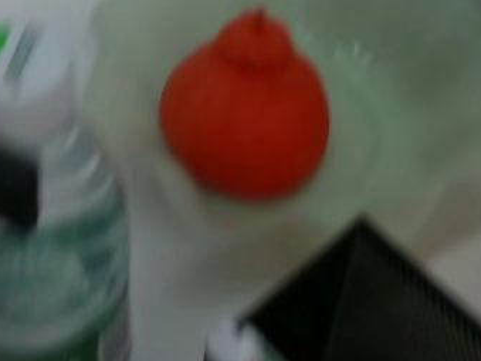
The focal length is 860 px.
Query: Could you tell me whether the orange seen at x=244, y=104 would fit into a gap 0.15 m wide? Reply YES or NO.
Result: YES
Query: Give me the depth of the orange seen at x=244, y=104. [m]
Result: ~0.403 m
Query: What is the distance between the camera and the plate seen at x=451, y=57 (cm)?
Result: ~47.8 cm
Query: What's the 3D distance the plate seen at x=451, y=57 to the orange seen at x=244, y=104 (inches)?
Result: ~5.3 in
